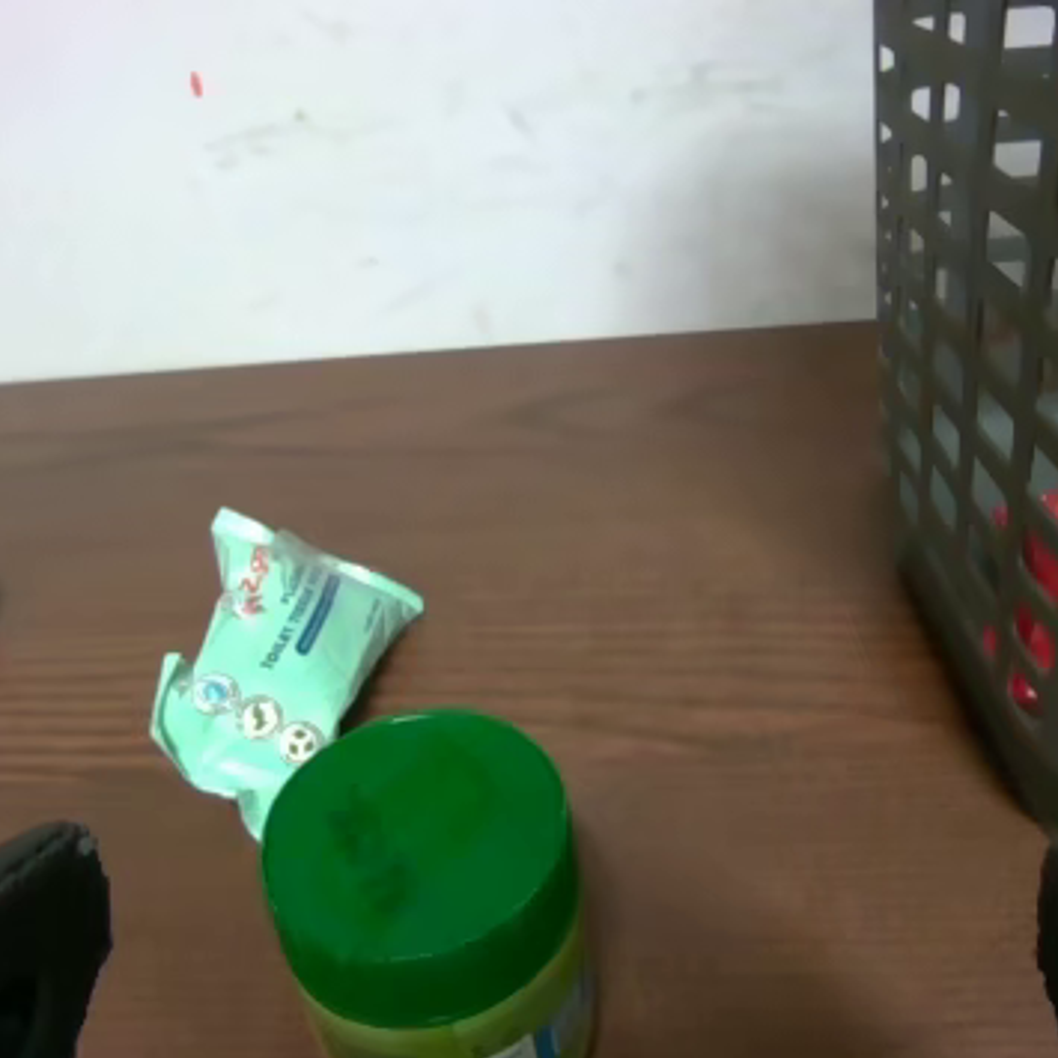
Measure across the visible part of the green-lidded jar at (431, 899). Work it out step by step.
Actual size: about 6.3 cm
Edge pixels: (271, 917), (579, 883)
Apparent size = sqrt((579 - 271)^2 + (917 - 883)^2) = 310 px
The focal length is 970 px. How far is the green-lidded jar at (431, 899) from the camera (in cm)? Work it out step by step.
Distance = focal length * actual size / apparent size = 970 * 6.3 / 310 = 19.7 cm
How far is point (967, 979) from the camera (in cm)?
25.3
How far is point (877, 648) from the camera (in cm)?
36.2
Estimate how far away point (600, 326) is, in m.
0.61
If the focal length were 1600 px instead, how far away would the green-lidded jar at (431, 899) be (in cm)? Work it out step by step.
Distance = focal length * actual size / apparent size = 1600 * 6.3 / 310 = 32.5 cm
